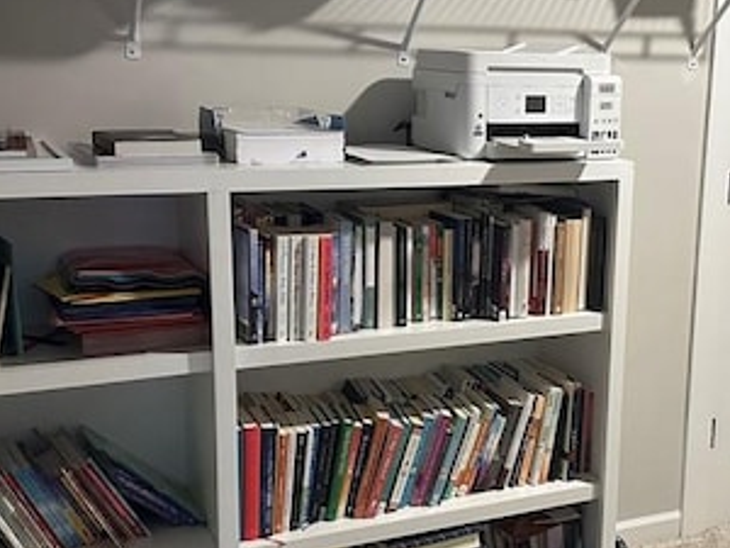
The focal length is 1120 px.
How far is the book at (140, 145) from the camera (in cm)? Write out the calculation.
Edges: (91, 145), (202, 143)
Actual span ~ 19.7 cm
Span in the image = sqrt((202 - 91)**2 + (145 - 143)**2) = 111 px
Depth = focal length * actual span / span in the image = 1120 * 19.7 / 111 = 198.8 cm
